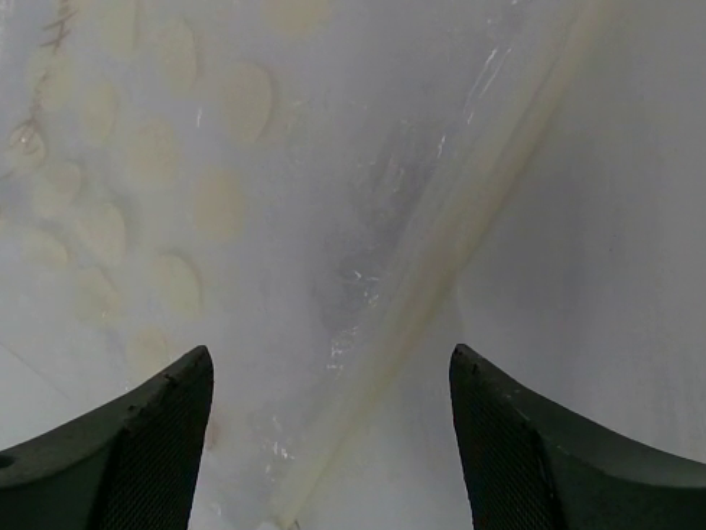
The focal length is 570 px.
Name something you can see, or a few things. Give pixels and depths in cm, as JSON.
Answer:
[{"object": "zip-top bag", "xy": [159, 156], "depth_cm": 22.5}, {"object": "zipper", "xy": [445, 257], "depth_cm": 16.4}]

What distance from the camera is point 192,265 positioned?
22.1 centimetres

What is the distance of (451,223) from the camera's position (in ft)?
0.532

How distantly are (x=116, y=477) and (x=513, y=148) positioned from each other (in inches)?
4.79

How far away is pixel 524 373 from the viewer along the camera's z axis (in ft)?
0.507

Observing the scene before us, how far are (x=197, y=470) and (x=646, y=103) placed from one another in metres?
0.136

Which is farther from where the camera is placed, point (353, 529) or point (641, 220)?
point (353, 529)

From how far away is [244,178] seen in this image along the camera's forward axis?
0.662ft

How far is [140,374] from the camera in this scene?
0.812 ft

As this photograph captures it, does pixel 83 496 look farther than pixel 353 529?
No

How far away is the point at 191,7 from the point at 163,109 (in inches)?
1.52

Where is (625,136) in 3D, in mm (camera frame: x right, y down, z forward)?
(65, -31, 137)

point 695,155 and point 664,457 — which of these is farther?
point 695,155

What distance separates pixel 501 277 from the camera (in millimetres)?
156

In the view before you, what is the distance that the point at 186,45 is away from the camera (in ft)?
0.694

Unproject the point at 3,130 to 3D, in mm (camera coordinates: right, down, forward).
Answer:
(-184, -71, 293)

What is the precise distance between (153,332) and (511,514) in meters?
0.182

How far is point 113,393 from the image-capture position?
261 mm
